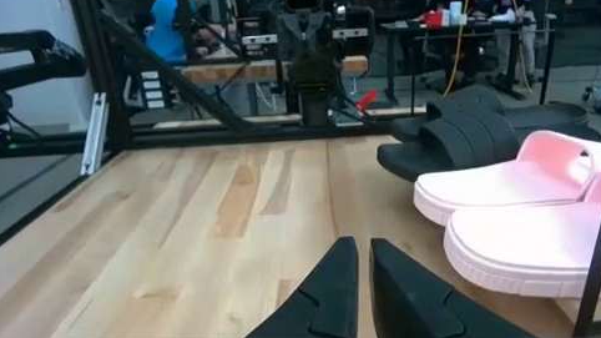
between the surface at <182, 284> and the surface at <346, 243> which is further from camera
the surface at <182, 284>

Give me the range from the camera to the surface at <388, 258>. Answer in cm.
8.9 centimeters

How far apart, point to point, are the surface at <582, 87> and the surface at <597, 71>, in cm?
38.6 centimeters

Measure how far the surface at <388, 258> and the surface at <346, 243> are from each other. Answer in cm.
1.5 centimeters

Work out which of the surface at <582, 87> and the surface at <383, 112> is closer to the camera.
the surface at <383, 112>

How far away does the surface at <597, 71> sit from the point where this was shot, in cm?
427.8 centimeters

Need depth of the surface at <241, 294> from the camera. Answer in cm.
35.8 centimeters

How far is the surface at <182, 284> from the surface at <383, 112>, in cm?
55.7 centimeters

